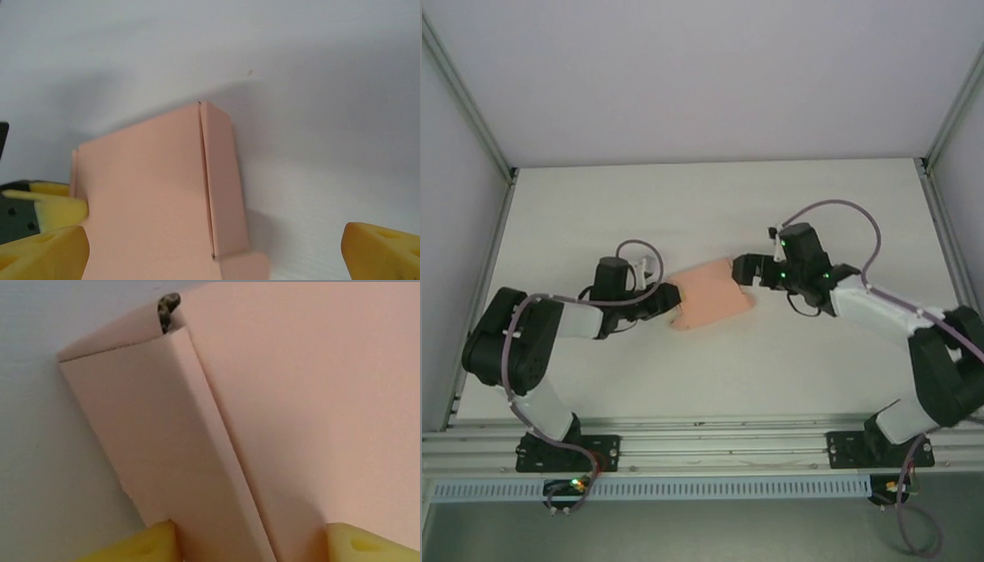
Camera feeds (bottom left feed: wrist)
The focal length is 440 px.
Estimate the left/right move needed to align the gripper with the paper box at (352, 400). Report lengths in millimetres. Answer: 25 mm to the right, roughly.
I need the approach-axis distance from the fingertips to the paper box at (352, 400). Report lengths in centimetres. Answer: 2.5 cm in the pointing direction.
